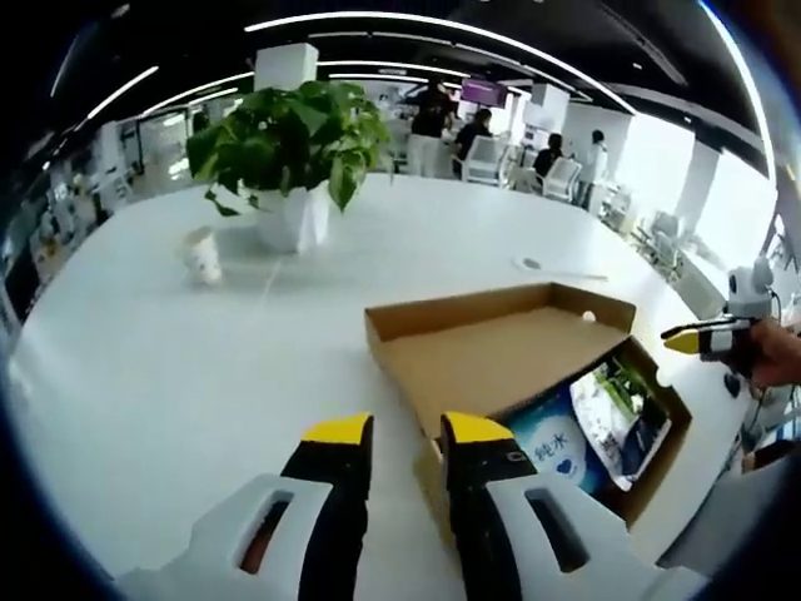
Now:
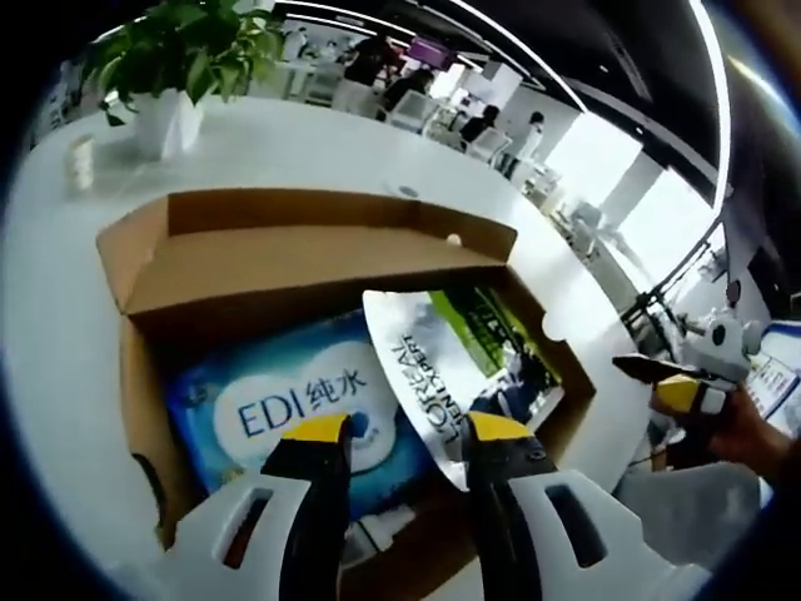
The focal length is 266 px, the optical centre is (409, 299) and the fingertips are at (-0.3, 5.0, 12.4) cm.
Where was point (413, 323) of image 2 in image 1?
[591, 397]
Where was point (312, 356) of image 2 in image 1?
[535, 430]
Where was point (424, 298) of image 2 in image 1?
[591, 378]
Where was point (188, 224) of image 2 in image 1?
[389, 334]
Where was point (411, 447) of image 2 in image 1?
[593, 473]
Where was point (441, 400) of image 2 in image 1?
[610, 441]
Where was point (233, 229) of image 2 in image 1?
[425, 334]
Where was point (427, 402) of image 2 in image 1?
[604, 445]
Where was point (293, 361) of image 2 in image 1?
[525, 435]
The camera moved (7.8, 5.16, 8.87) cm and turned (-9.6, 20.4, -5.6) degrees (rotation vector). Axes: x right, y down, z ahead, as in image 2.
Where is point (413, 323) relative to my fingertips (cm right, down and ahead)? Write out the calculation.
Match in image 1: (591, 397)
Lens distortion: too large to triangulate
Depth by eye ≈ 16.0 cm
Right of the camera = (x − centre x) × depth ÷ focal length = (413 − 409) × 16.0 ÷ 266 = 0.2 cm
Down from the camera = (y − centre y) × depth ÷ focal length = (323 − 299) × 16.0 ÷ 266 = 1.4 cm
From the fingertips = (right, down, depth) − fingertips = (0.2, 1.4, 16.0) − (-0.3, 5.0, 12.4) = (0.5, -3.6, 3.6) cm
Would closing now pinch that exact spot? no
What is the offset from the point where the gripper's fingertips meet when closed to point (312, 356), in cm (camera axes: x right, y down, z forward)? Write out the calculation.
Match in image 1: (535, 430)
Lens distortion: too large to triangulate
Depth by eye ≈ 14.2 cm
Right of the camera ≈ -5.6 cm
Down from the camera ≈ 3.2 cm
From the fingertips = (right, down, depth) − fingertips = (-5.6, 3.2, 14.2) − (-0.3, 5.0, 12.4) = (-5.3, -1.8, 1.8) cm
Would closing now pinch that exact spot? no
